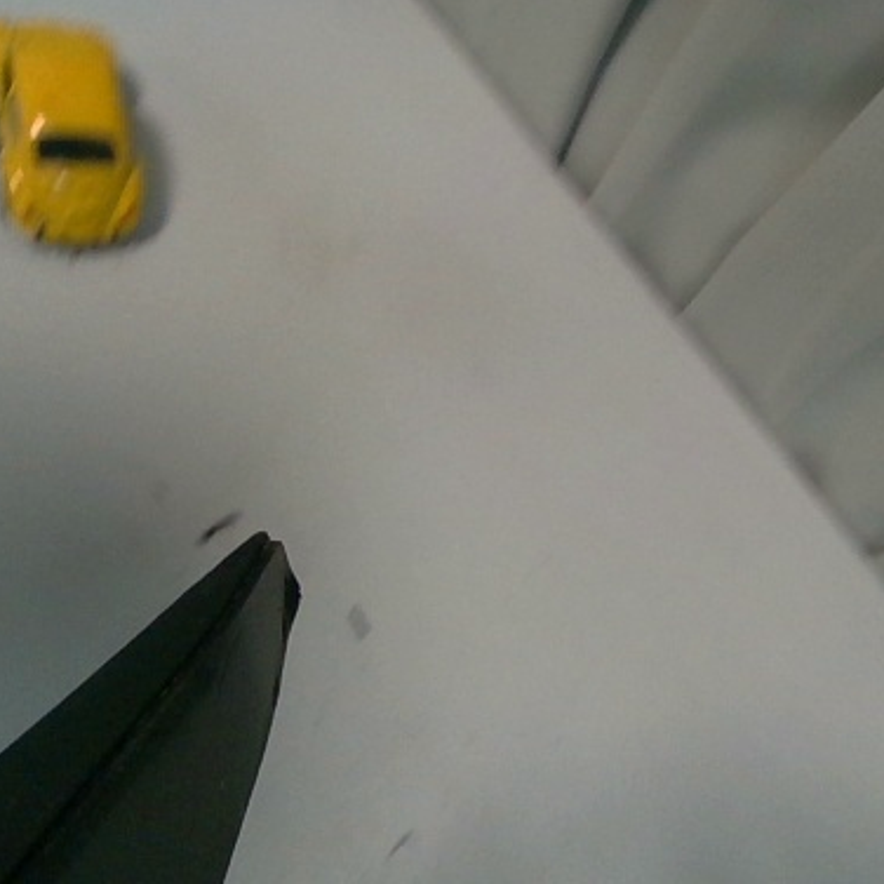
lateral correction for the toy at pixel (57, 114) (mm)	183 to the left
approach-axis distance from fingertips to the toy at pixel (57, 114) (mm)	246
